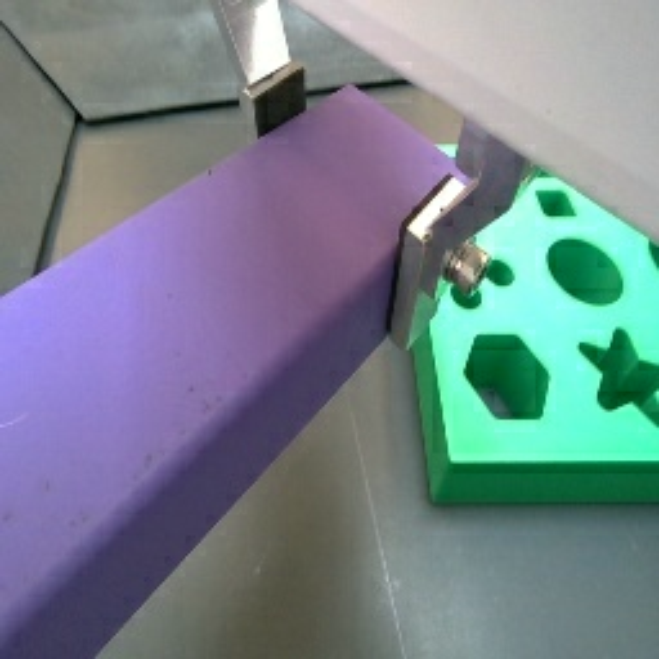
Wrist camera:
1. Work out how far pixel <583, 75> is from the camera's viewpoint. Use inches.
2.2 inches
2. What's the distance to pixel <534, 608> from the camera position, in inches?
9.1 inches
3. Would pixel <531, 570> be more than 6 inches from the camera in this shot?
yes
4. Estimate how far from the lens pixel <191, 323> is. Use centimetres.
10.2 centimetres
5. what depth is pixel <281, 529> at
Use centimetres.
25.4 centimetres
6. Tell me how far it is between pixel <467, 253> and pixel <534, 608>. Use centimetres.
19.9 centimetres
